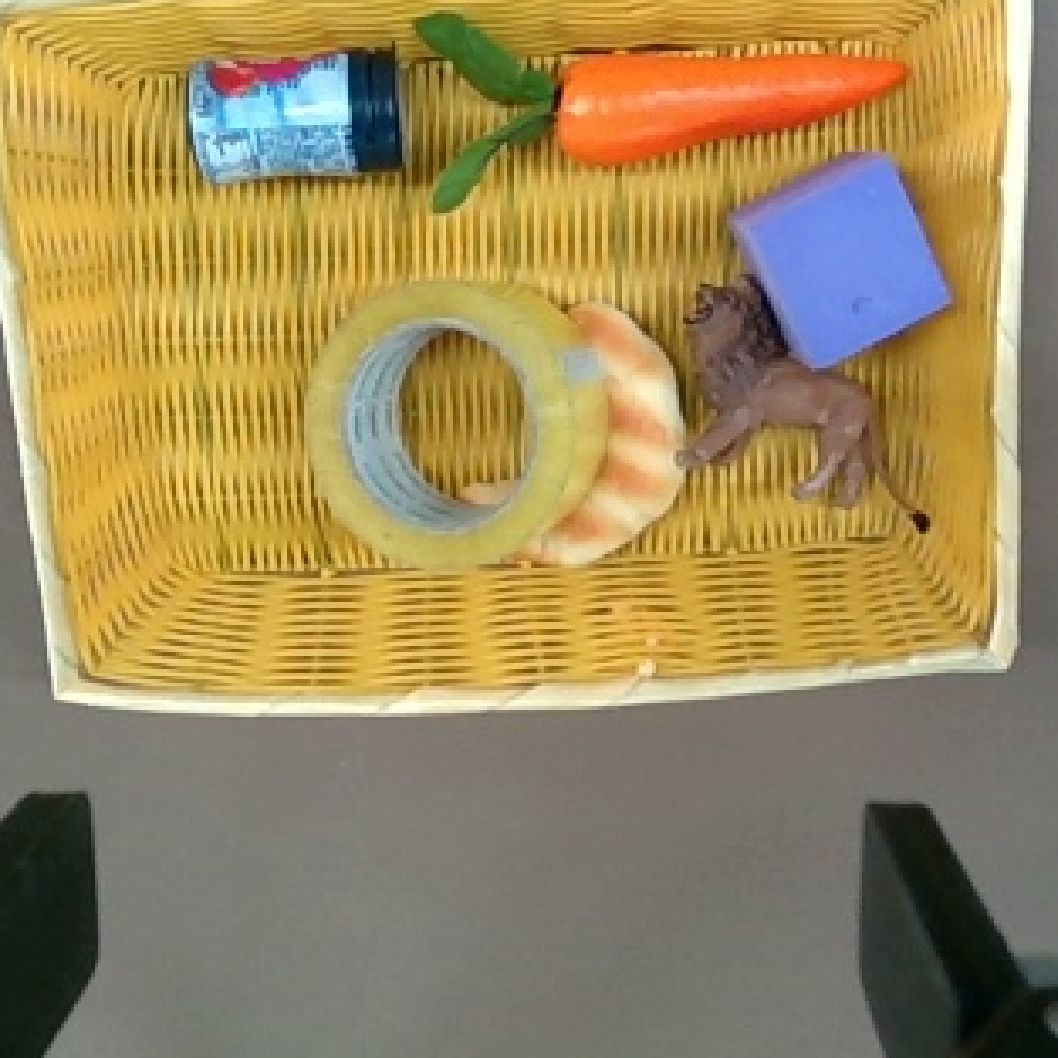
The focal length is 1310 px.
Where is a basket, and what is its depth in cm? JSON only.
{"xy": [167, 299], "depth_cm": 55.0}
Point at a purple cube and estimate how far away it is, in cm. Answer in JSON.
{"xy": [833, 241], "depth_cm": 48.7}
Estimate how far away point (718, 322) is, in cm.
52.5
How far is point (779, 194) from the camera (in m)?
0.513
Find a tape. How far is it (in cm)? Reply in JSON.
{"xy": [370, 478], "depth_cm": 51.4}
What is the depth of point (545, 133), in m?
0.539
